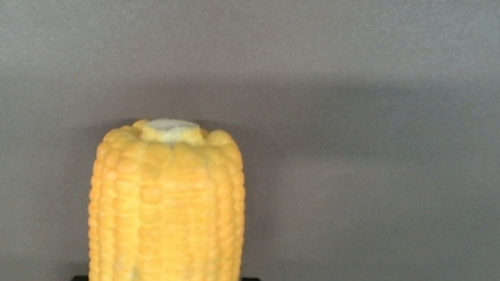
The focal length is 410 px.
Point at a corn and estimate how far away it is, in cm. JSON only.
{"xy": [166, 193], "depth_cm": 11.4}
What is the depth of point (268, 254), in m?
0.169
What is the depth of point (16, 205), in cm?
16.3
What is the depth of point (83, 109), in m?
0.155
